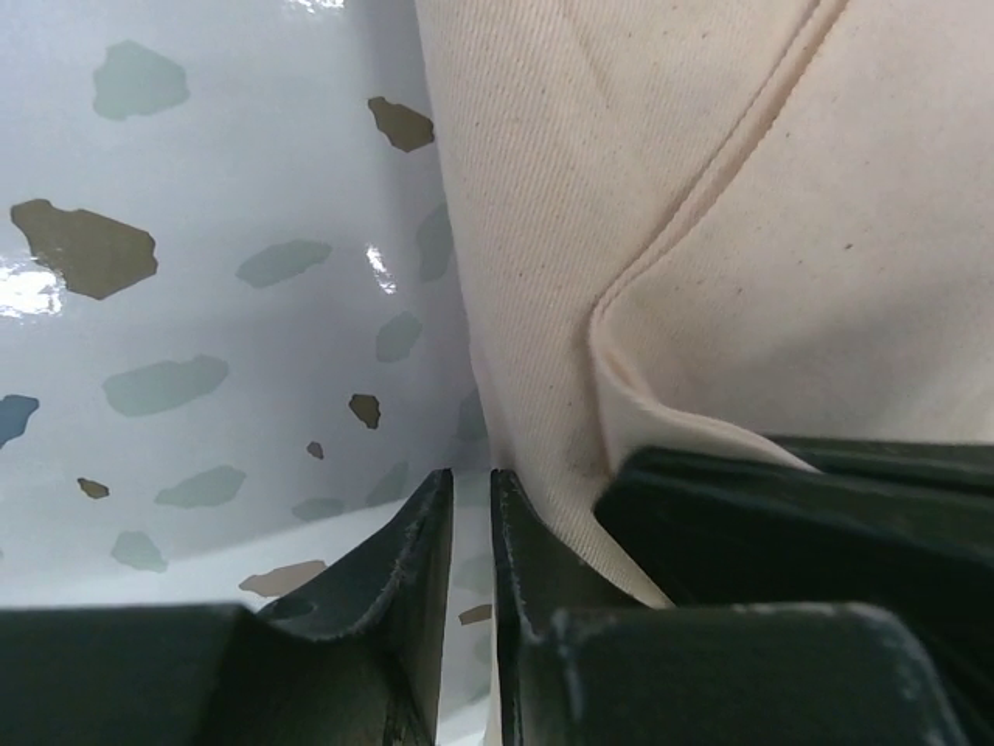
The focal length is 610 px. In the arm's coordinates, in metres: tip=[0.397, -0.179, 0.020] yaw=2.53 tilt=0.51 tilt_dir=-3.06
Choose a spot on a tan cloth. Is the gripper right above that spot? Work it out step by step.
Tan cloth: pixel (722, 205)
Going straight down, the gripper lands at: (463, 462)
Gap right in the picture: about 0.054 m
Gap up in the picture: about 0.064 m
Picture right, in the arm's axes = (cos(yaw), sin(yaw)) = (cos(2.53), sin(2.53)) = (-0.819, 0.574)
Picture up, in the arm's axes = (-sin(yaw), cos(yaw)) = (-0.574, -0.819)
Move = gap right * picture right + gap up * picture up = 0.054 * (-0.819, 0.574) + 0.064 * (-0.574, -0.819) = (-0.081, -0.021) m
New position = tip + move = (0.397, -0.179) + (-0.081, -0.021) = (0.316, -0.200) m
Length of the move = sqrt((-0.081)^2 + (-0.021)^2) = 0.084 m
Lined up (within 0.02 m)? 0.084 >= 0.02, so no
